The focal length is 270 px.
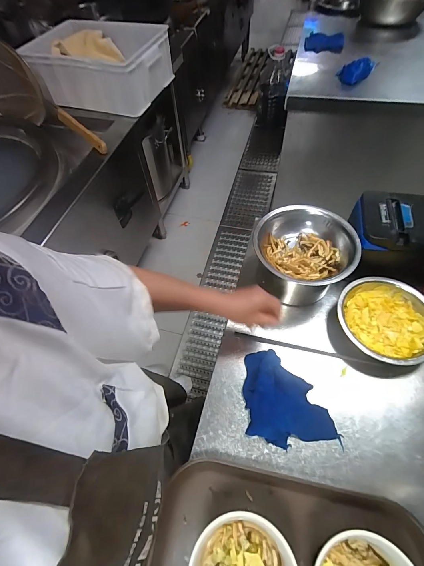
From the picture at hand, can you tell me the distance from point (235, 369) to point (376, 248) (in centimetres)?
35.2

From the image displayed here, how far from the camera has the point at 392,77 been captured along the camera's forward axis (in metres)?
1.169

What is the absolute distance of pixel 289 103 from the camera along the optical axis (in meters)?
1.119

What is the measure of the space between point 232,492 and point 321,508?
0.135m

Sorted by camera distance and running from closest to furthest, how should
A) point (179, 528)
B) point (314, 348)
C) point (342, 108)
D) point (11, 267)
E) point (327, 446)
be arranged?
point (11, 267), point (179, 528), point (327, 446), point (314, 348), point (342, 108)

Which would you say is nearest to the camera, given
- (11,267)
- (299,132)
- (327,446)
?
(11,267)

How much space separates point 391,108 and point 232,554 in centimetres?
139.1

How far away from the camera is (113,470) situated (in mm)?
222

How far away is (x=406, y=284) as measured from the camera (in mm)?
549

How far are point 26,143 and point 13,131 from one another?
0.066 metres

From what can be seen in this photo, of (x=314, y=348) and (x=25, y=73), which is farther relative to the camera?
(x=25, y=73)

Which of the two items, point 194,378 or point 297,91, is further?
point 194,378

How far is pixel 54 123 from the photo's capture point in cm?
102.8

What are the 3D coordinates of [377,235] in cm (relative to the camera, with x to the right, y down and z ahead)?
(30.7, -8.8, 51.0)

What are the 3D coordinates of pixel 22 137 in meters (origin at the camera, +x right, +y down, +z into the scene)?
(-0.746, -0.569, 1.070)

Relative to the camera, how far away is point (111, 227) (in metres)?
1.633

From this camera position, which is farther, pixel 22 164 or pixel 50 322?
pixel 22 164

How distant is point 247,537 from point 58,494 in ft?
1.014

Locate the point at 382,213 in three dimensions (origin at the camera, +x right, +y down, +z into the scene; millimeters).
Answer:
(328, -134, 530)

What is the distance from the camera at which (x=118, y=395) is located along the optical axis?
0.276 meters

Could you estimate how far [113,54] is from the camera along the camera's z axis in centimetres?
111.1

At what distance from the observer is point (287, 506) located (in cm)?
41.4

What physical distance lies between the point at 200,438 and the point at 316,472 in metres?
0.191
